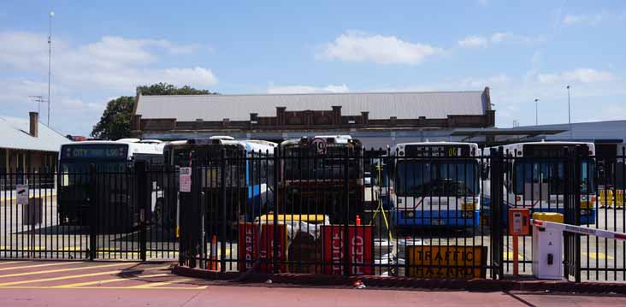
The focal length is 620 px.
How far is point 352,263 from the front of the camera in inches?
400

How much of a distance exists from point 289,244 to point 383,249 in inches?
86.1

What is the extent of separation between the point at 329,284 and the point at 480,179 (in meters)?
9.26

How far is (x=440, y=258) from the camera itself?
10227mm

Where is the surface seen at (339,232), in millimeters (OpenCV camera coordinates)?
(450, 1316, 10289)

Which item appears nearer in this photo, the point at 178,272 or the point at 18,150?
the point at 178,272

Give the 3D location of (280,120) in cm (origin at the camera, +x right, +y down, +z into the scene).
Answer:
(-298, -302, 5566)

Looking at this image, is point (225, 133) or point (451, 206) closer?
point (451, 206)

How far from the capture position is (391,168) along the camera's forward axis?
17203mm

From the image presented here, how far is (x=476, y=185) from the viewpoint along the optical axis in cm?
1694

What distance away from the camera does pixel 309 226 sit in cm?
1079

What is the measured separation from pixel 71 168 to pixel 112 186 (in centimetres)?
144

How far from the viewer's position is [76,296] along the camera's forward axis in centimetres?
935

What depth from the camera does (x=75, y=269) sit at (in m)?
12.0

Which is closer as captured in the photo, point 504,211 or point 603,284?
point 603,284

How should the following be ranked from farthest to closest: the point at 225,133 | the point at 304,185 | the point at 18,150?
1. the point at 225,133
2. the point at 18,150
3. the point at 304,185

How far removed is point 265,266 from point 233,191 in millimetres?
5734

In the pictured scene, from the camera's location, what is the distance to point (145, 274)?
11328 millimetres

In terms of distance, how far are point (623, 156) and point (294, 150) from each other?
10.5m

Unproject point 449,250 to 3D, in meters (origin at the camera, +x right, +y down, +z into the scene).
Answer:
(2.27, 1.63, 10.26)

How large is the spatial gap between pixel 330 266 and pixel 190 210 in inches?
109

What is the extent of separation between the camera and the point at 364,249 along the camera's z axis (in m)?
10.3

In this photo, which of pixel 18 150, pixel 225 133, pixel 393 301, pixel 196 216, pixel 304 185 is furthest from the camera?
pixel 225 133
